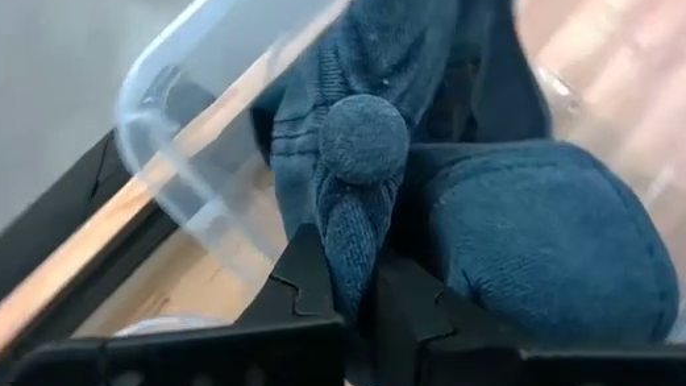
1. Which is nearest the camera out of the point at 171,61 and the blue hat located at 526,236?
blue hat located at 526,236
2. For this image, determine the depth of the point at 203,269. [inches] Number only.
10.7
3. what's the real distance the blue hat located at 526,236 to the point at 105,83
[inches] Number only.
49.6
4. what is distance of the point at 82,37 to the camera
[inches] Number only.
44.1
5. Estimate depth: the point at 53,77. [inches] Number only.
43.3
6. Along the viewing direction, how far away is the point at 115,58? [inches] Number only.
44.0
